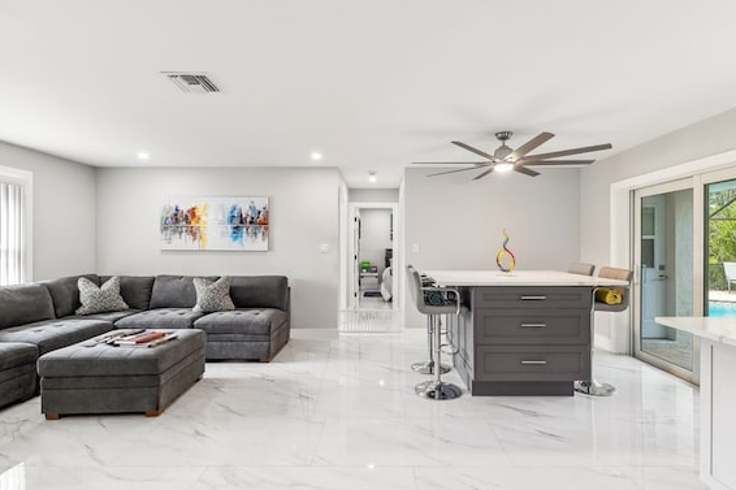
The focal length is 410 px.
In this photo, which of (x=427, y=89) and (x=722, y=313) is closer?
(x=427, y=89)

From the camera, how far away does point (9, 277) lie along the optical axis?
14.7 ft

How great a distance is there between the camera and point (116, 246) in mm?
5719

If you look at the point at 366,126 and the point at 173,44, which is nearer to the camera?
the point at 173,44

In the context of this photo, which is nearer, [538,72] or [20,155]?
[538,72]

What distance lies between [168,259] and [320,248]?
2.06 metres

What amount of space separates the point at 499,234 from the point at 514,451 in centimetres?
355

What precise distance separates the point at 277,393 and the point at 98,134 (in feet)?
9.85

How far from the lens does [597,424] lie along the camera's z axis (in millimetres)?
2826

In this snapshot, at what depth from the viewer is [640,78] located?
2595mm

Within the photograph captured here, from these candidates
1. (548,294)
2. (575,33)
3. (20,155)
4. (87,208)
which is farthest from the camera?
(87,208)

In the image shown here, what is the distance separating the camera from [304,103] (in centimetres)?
316

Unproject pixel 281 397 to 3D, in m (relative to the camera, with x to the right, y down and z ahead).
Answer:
(-0.70, 1.23, 3.38)

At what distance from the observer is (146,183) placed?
569 cm

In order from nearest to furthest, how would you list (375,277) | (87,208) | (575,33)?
(575,33) < (87,208) < (375,277)

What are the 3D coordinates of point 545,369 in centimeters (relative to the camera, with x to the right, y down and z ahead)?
(143, 100, 329)

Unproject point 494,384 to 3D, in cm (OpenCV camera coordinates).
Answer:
(105, 115, 339)

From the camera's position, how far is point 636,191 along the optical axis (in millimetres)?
4580

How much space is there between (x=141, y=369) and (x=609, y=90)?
3802 mm

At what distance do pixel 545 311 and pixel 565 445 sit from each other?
1062mm

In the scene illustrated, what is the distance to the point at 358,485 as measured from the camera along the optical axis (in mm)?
2122

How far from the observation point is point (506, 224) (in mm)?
5591

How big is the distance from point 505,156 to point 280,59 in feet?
7.08
